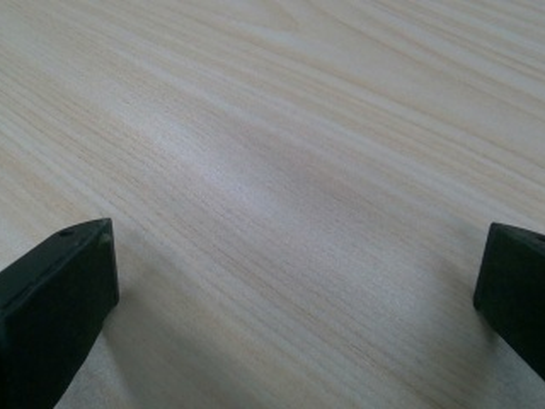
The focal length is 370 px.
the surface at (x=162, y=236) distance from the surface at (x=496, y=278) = 3.3 inches
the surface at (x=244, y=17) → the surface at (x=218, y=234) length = 3.7 inches
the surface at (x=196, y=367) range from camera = 3.6 inches
